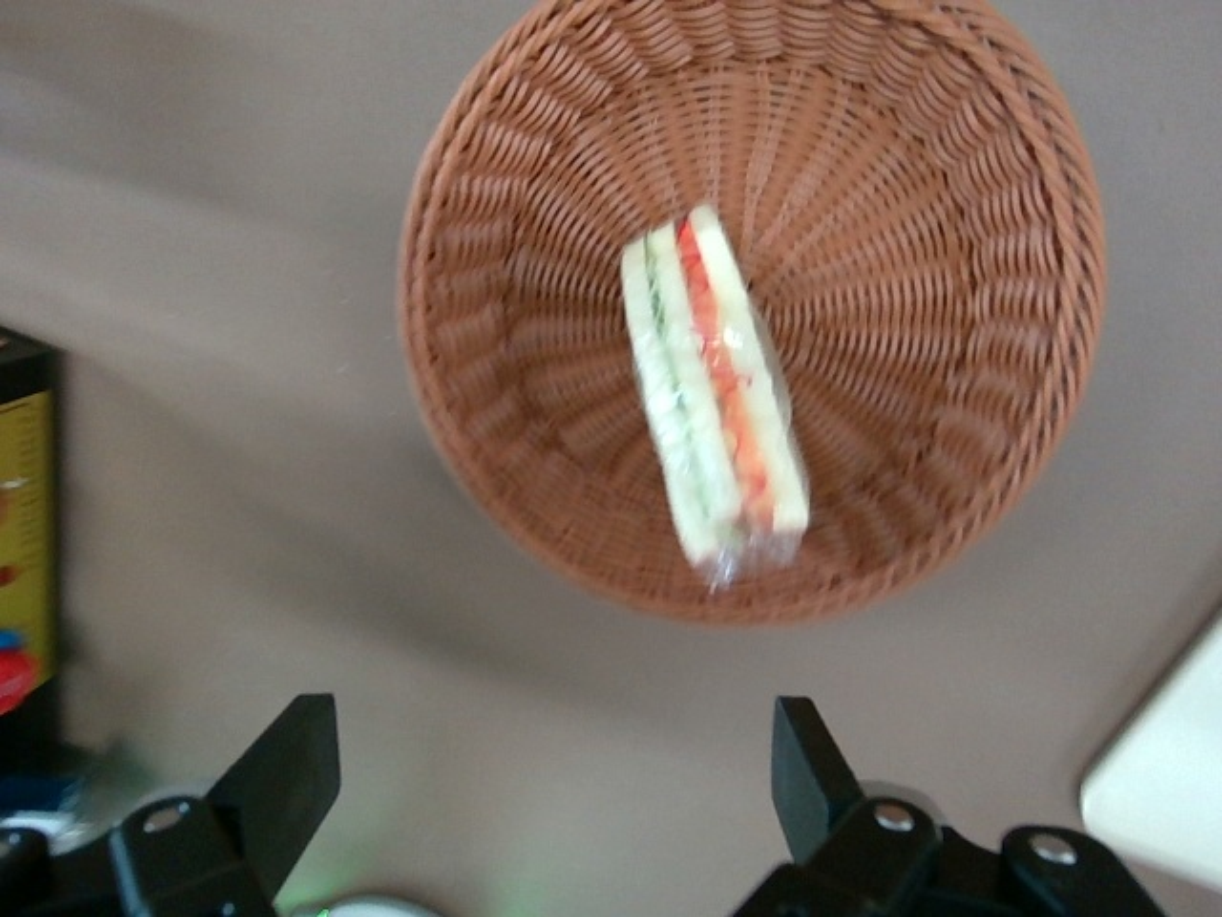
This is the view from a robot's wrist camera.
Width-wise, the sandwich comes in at 5.4 centimeters.
